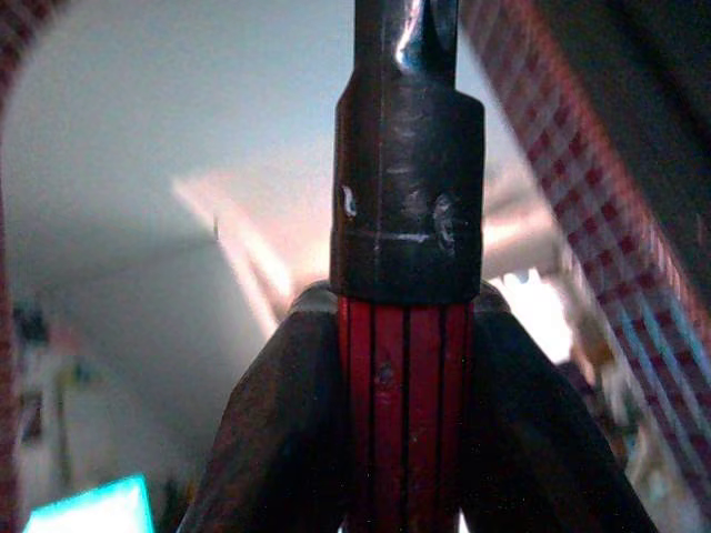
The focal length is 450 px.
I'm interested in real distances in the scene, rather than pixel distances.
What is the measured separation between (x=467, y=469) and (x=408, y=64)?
0.188 ft

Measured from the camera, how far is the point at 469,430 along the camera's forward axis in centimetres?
6.5

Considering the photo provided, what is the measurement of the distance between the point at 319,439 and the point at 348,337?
0.015m

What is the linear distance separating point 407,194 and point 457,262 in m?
0.011

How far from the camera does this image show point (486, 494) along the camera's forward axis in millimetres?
60

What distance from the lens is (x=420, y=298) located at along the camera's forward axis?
0.061 m

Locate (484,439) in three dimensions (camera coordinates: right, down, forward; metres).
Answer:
(0.017, 0.023, 0.060)

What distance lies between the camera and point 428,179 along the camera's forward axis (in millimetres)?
60

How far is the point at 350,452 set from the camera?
6.7cm

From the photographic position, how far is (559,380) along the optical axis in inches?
2.38

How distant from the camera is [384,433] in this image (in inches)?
2.54

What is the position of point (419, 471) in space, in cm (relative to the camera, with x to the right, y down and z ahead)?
(0.9, 3.0, 6.5)

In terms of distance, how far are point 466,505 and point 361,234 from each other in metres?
0.042

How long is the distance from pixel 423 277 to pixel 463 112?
23 millimetres

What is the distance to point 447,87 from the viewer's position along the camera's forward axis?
0.061m

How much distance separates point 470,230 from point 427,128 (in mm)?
15

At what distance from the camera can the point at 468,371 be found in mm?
66

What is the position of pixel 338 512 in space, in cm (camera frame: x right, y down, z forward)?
(-0.3, 3.5, 6.3)
